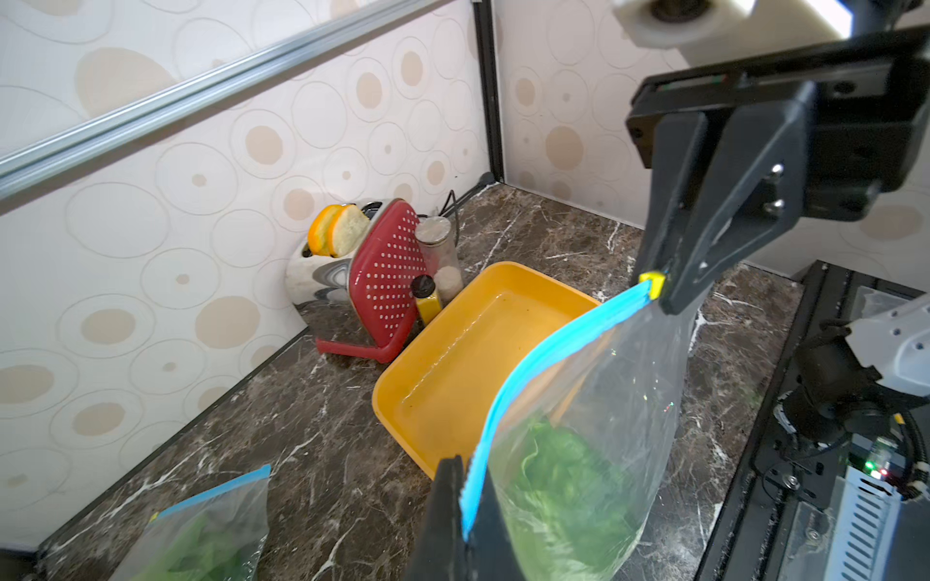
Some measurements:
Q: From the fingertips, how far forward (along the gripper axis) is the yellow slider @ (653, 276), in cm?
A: 7.1 cm.
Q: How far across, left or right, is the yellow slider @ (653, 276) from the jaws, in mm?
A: 87 mm to the right.
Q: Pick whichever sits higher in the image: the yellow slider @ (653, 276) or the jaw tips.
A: The yellow slider @ (653, 276).
